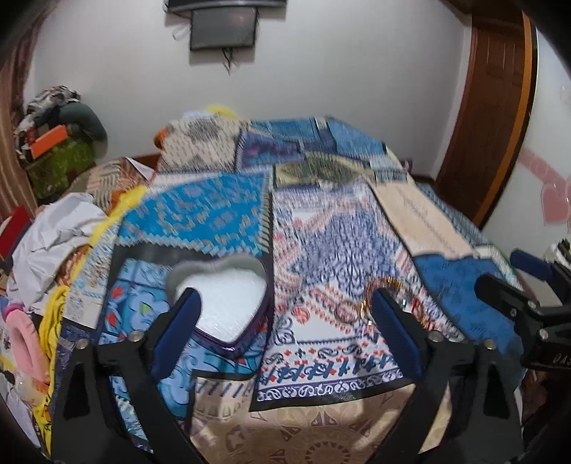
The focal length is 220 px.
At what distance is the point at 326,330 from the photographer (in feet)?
0.521

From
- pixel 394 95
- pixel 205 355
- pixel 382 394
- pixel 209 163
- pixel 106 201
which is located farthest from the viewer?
pixel 394 95

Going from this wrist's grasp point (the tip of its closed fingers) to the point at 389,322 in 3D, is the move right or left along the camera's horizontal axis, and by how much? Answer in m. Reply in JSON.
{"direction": "right", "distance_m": 0.045}

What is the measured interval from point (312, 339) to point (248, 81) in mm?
1466

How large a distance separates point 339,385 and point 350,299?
3.22 inches

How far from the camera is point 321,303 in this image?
0.178 meters

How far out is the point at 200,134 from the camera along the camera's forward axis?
1.792ft

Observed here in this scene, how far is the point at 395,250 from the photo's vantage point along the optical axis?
0.757 feet

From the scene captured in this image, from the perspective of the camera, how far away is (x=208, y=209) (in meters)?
0.312

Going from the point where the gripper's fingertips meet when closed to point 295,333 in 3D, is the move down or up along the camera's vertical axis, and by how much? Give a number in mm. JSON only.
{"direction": "down", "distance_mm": 46}

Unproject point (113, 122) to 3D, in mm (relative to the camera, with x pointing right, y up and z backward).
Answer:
(-1222, 758, -1050)

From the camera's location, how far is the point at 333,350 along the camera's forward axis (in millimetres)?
140

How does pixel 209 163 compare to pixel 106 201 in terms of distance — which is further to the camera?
pixel 106 201

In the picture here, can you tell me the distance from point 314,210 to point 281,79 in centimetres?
127.7

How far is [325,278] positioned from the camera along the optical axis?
19.7 cm

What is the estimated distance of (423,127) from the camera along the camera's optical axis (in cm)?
155.7

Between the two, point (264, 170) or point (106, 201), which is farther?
point (106, 201)

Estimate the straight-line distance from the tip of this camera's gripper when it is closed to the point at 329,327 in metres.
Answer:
0.063

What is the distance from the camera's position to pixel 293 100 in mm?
1303

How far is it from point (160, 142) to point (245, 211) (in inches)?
22.23

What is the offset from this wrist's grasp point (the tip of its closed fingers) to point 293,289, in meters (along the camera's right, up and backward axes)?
(0.007, -0.025, -0.084)

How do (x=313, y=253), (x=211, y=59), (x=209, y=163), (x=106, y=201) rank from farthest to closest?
1. (x=211, y=59)
2. (x=106, y=201)
3. (x=209, y=163)
4. (x=313, y=253)

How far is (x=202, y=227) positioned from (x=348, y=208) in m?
0.202

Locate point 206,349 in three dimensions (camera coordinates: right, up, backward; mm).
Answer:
(-71, -107, -166)

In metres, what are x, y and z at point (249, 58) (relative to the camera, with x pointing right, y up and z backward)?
(-0.232, 1.073, -1.048)

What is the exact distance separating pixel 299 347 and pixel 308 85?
1527 mm

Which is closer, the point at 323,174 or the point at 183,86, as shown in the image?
the point at 323,174
